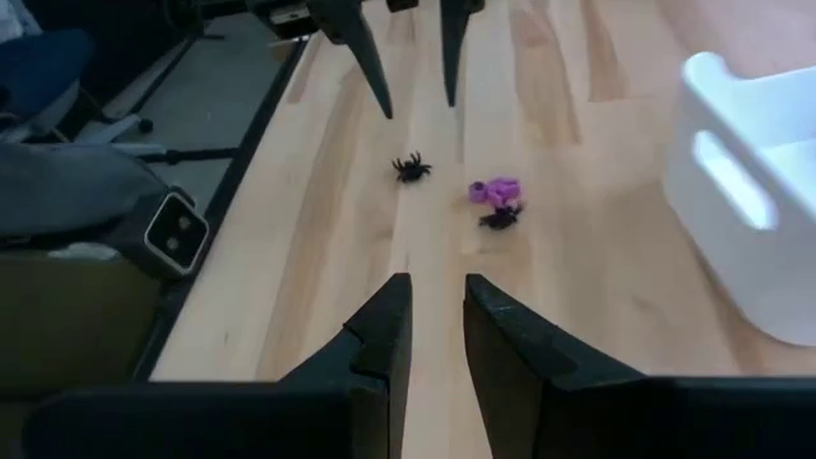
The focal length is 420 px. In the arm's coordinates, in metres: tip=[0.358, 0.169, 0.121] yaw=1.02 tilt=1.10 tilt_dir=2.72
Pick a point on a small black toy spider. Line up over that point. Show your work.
Small black toy spider: pixel (502, 218)
Spot straight below the gripper: (487, 430)
Error right in the image ≈ 0.025 m
Error up in the image ≈ 0.125 m
Image right, in the arm's axes = (cos(yaw), sin(yaw)) = (cos(1.02), sin(1.02)) = (0.523, 0.852)
Image up, in the arm's axes = (-sin(yaw), cos(yaw)) = (-0.852, 0.523)
Move = error right * image right + error up * image up = 0.025 * (0.523, 0.852) + 0.125 * (-0.852, 0.523) = (-0.093, 0.087) m
New position = tip + move = (0.358, 0.169) + (-0.093, 0.087) = (0.265, 0.256) m
Length of the move = sqrt((-0.093)^2 + 0.087^2) = 0.127 m
Lined up before moving (within 0.02 m)? 0.127 >= 0.02, so no
